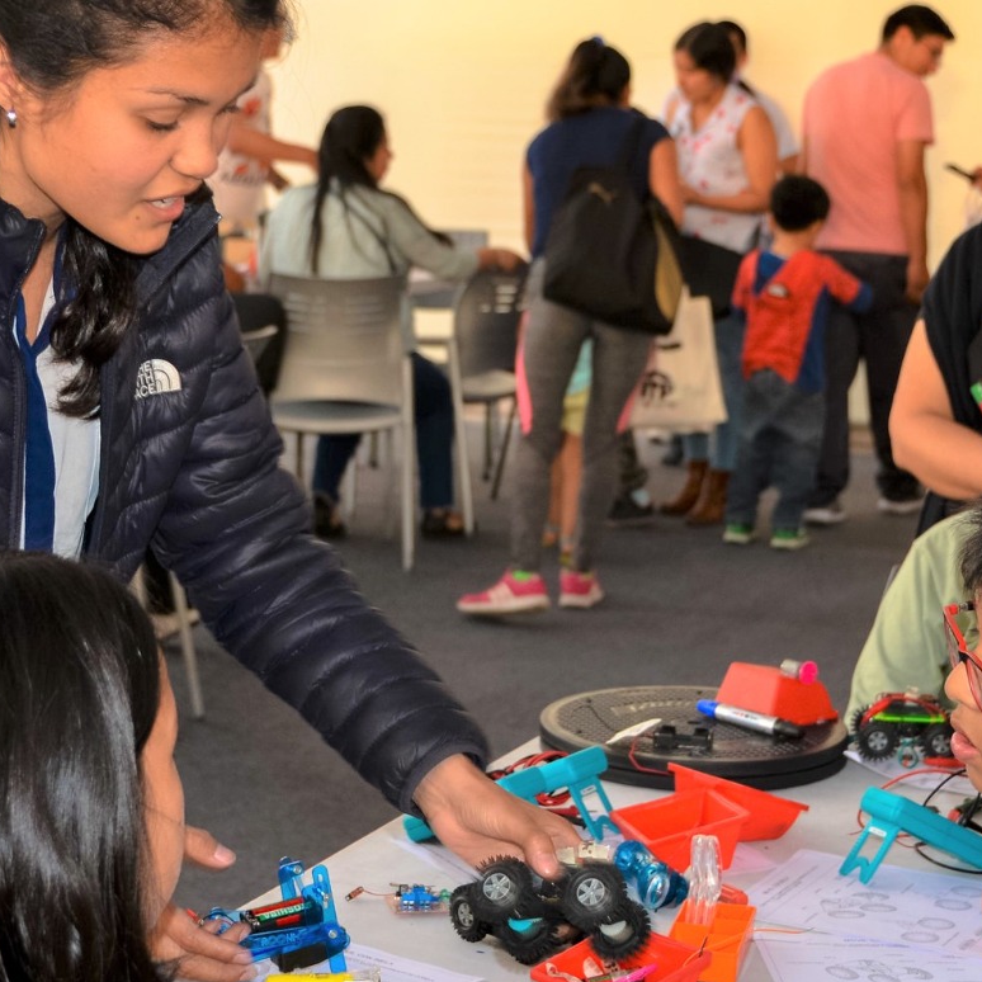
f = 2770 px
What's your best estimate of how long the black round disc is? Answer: 0.32 m
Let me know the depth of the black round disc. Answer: 2.83 m
